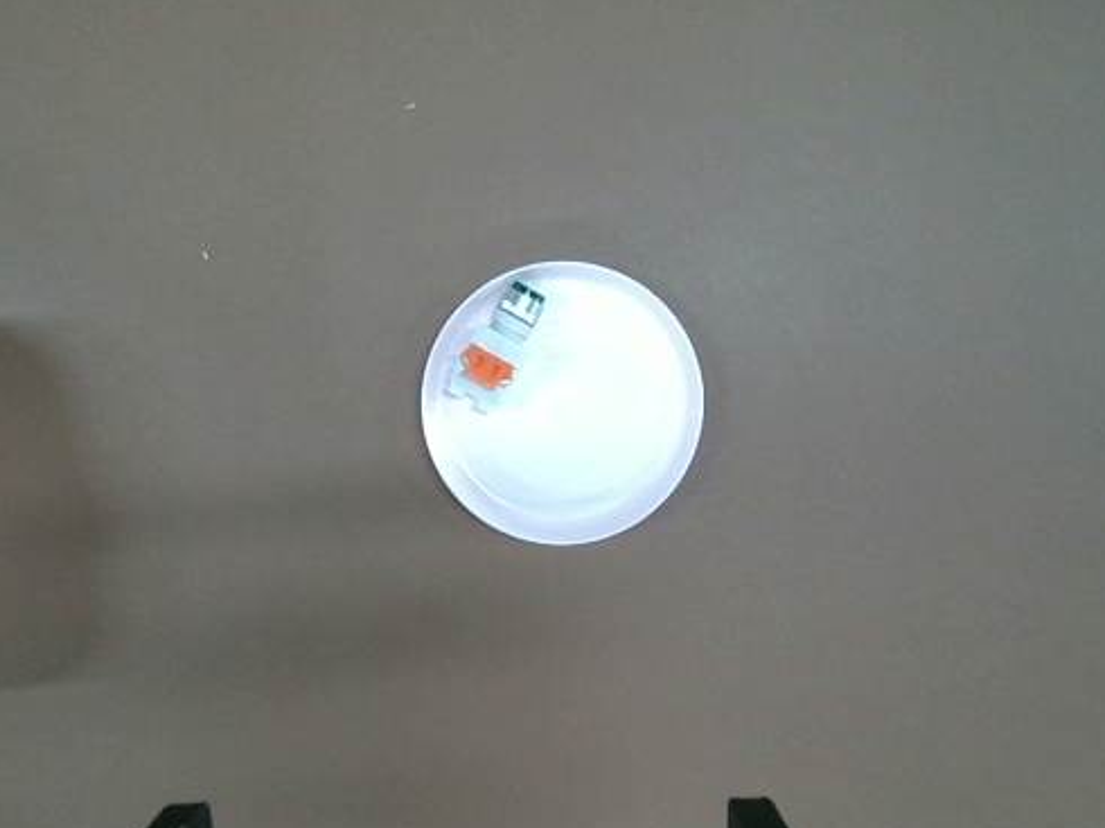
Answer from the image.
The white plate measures eighteen centimetres across.
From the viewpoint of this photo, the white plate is fifty-nine centimetres away.
